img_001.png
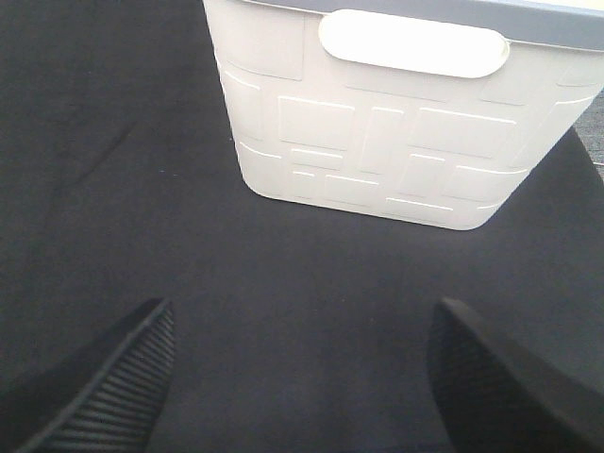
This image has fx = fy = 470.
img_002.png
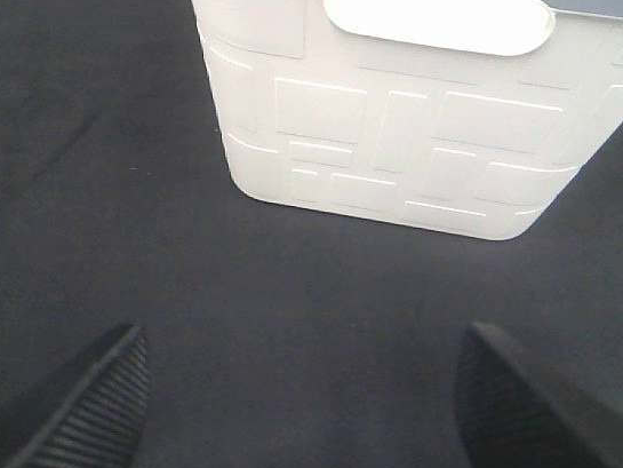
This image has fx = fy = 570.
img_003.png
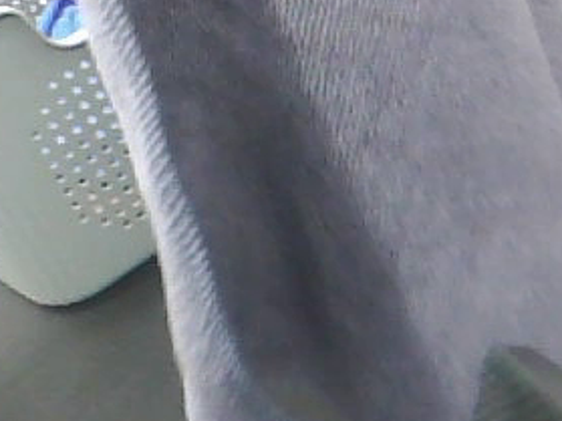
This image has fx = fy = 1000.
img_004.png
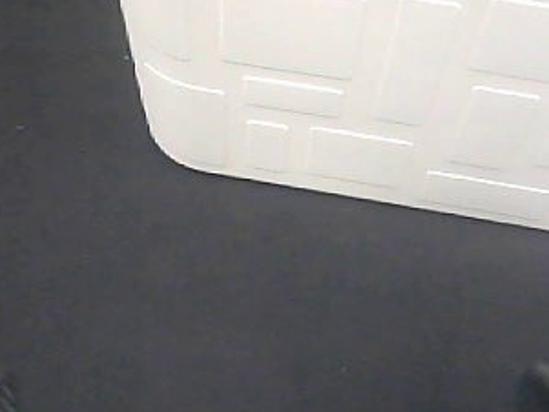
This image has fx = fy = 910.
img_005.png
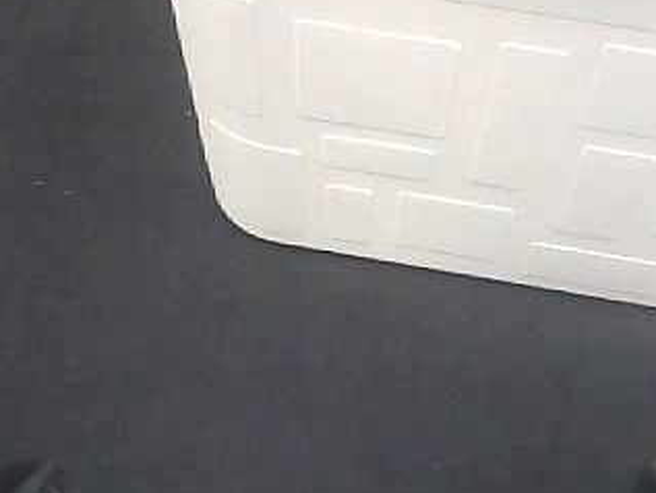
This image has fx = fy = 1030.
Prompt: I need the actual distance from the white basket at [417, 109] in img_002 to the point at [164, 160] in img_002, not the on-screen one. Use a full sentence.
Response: The real-world distance between the white basket at [417, 109] in img_002 and the point at [164, 160] in img_002 is approximately 204 mm.

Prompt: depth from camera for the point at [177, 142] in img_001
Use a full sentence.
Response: Seen from the camera, the point at [177, 142] in img_001 lies at a depth of 428 mm.

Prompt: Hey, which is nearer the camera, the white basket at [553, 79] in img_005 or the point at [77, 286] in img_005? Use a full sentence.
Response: Of the white basket at [553, 79] in img_005 and the point at [77, 286] in img_005, nearest the camera position is the white basket at [553, 79] in img_005.

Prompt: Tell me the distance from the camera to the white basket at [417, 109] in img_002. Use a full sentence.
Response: Measured from the camera, the white basket at [417, 109] in img_002 is 284 mm away.

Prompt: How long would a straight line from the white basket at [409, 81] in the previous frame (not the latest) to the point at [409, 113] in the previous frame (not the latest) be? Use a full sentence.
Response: The real-world distance between the white basket at [409, 81] in the previous frame (not the latest) and the point at [409, 113] in the previous frame (not the latest) is approximately 20 mm.

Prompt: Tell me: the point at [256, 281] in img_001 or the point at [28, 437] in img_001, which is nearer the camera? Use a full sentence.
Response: Between the point at [256, 281] in img_001 and the point at [28, 437] in img_001, the lens is nearest to the point at [28, 437] in img_001.

